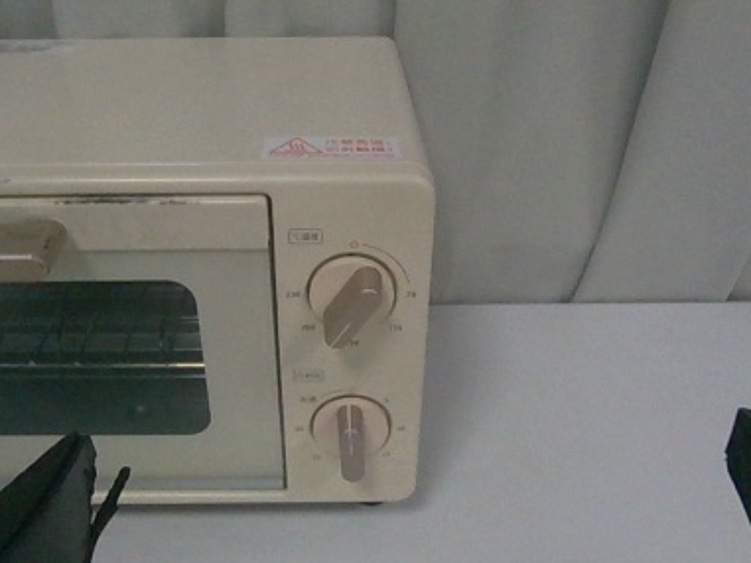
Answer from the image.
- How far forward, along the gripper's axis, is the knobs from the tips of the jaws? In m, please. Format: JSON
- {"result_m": 0.181}
